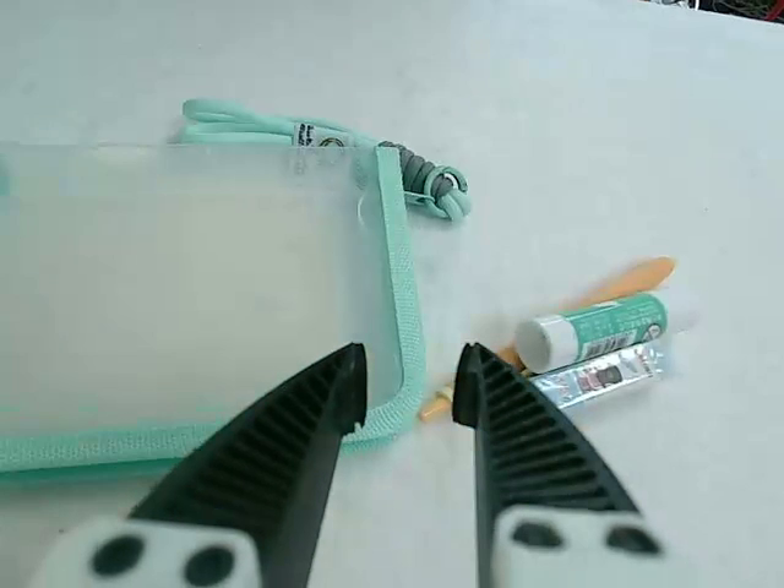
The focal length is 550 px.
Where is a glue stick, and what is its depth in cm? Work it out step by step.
Pixel: (551, 342)
Endpoints: (597, 304), (611, 350)
Size in the image = √((611 - 597)² + (350 - 304)²) = 48 px
Physical size ≈ 1.8 cm
Distance = focal length · physical size / size in the image = 550 · 1.8 / 48 = 20.6 cm
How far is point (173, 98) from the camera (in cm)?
26.6
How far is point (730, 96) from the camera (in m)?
0.346
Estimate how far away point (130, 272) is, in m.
0.212
